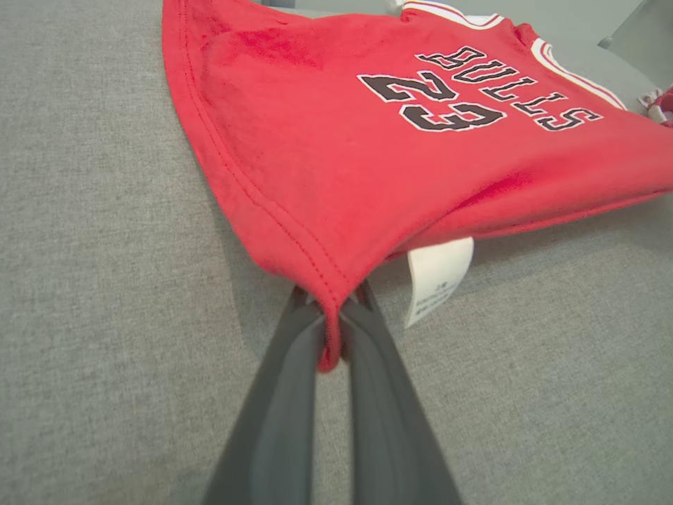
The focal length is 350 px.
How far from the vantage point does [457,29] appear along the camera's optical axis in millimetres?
338

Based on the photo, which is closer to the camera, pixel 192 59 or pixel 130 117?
pixel 130 117

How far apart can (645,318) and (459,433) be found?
0.562ft

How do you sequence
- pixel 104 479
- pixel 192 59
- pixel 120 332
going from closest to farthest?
pixel 104 479
pixel 120 332
pixel 192 59

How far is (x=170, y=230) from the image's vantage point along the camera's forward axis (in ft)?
0.549

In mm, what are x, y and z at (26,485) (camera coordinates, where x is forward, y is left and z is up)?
(114, 110, -84)

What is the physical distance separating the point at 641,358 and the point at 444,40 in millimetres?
300

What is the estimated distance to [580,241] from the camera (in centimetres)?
24.5

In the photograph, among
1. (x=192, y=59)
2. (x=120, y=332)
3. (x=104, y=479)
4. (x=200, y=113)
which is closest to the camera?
(x=104, y=479)

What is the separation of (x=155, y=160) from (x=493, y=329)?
8.25 inches

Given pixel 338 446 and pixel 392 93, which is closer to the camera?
pixel 338 446

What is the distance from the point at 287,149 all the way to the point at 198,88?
0.085m

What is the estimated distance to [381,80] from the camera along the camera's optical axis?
9.87 inches

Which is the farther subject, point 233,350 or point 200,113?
point 200,113

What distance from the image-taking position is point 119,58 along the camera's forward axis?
0.703 feet

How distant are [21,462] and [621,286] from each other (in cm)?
33.9

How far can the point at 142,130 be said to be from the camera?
19.0 cm

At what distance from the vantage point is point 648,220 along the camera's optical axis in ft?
0.931

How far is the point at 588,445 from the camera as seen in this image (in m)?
0.187

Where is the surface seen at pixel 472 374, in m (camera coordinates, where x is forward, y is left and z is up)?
(0.180, -0.070, -0.062)

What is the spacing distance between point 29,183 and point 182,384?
128mm

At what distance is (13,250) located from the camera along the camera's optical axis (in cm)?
14.4

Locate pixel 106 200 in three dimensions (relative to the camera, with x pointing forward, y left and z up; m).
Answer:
(0.165, 0.115, 0.026)
